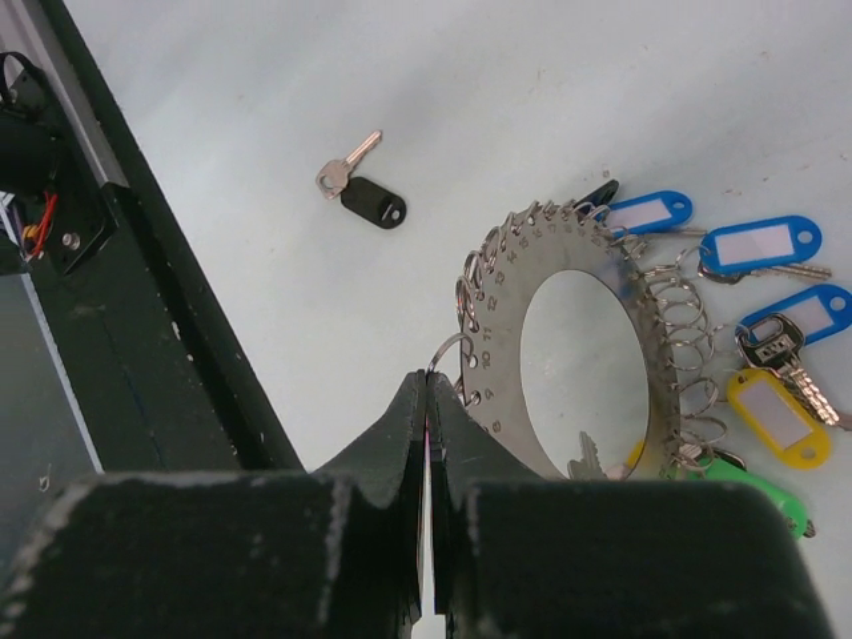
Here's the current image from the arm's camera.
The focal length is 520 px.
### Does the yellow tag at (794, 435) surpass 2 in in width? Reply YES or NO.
NO

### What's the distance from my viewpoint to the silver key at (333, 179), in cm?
34 cm

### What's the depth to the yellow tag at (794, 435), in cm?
23 cm

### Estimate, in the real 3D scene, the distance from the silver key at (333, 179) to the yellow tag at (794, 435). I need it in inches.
11 in

